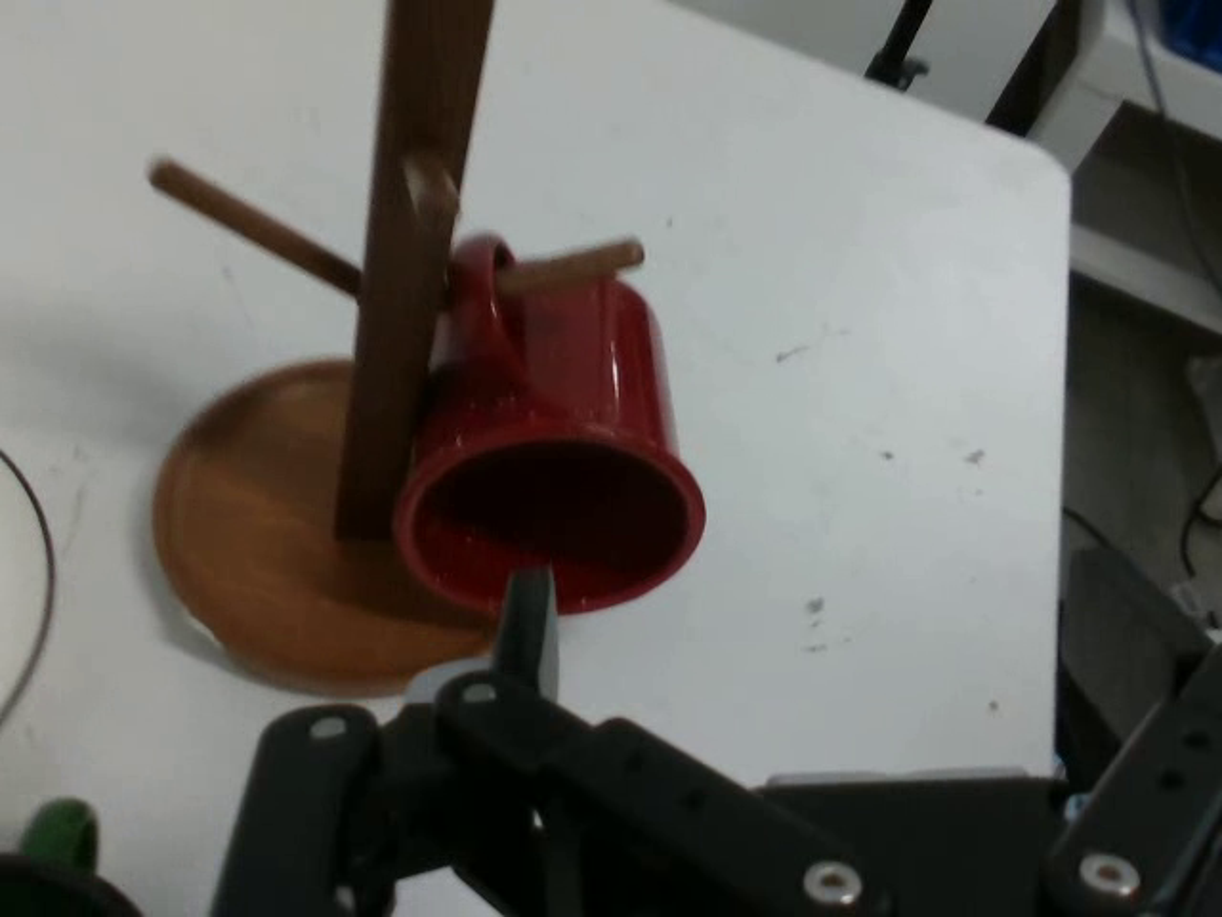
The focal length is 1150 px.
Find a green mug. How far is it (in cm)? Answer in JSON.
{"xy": [63, 835], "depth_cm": 30.8}
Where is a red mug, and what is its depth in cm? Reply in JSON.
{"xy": [573, 459], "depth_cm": 42.9}
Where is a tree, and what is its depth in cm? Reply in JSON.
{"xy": [413, 266], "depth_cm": 31.8}
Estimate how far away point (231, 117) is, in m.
0.567
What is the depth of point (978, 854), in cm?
10.5
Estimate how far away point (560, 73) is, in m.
0.659
